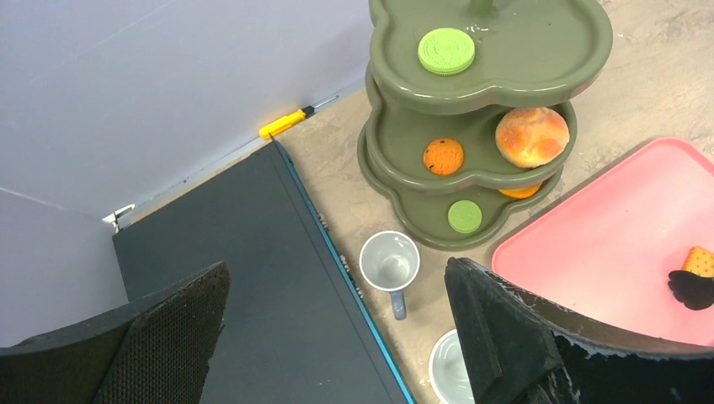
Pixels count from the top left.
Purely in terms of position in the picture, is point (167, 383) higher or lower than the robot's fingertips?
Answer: Lower
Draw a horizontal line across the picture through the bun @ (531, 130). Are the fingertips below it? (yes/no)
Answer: Yes
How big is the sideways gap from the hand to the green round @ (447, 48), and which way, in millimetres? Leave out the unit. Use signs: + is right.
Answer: 75
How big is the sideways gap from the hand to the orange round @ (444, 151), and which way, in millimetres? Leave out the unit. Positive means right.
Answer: 94
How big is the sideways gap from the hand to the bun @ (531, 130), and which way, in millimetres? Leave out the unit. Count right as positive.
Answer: 168
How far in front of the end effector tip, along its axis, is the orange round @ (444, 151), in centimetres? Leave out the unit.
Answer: 21.5
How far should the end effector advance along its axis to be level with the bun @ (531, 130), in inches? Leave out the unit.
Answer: 7.9
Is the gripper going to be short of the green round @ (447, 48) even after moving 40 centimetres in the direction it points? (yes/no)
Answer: No
